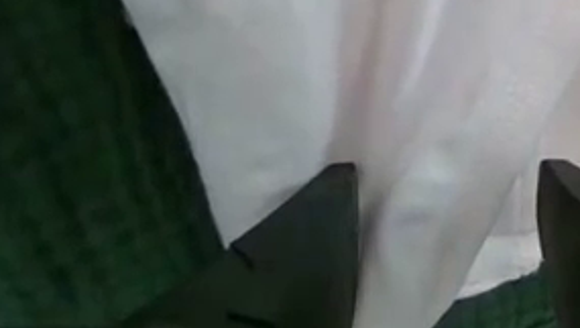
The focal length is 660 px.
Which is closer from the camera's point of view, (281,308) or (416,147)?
(281,308)

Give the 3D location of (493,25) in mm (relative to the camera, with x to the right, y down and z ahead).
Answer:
(37, -25, 115)

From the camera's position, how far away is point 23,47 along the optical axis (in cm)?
11.0

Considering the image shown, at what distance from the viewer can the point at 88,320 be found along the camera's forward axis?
5.24 inches

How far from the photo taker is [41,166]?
0.119 metres

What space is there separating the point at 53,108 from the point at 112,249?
2.9 cm

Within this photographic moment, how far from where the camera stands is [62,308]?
131 millimetres

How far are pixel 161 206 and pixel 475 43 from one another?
6.6 cm

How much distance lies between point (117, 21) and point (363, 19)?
0.136 ft

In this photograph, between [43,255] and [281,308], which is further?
[43,255]

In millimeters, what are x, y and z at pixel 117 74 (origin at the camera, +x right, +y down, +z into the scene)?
(-29, -16, 118)

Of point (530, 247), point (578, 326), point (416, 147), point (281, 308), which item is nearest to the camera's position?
point (281, 308)

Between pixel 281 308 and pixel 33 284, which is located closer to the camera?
pixel 281 308

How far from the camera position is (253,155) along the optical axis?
0.119 m

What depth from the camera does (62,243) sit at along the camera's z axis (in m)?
0.125

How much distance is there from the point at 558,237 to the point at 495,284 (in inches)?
3.28

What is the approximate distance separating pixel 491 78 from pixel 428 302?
4.5 cm

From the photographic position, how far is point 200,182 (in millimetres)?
131

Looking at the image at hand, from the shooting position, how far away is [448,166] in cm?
11.8

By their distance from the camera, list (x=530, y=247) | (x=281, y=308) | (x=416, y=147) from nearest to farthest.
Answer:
(x=281, y=308), (x=416, y=147), (x=530, y=247)

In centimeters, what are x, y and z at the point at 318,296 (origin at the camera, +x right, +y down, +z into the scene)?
(0.3, 1.4, 7.5)

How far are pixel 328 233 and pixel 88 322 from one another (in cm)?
7.1

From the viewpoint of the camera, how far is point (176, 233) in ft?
0.435
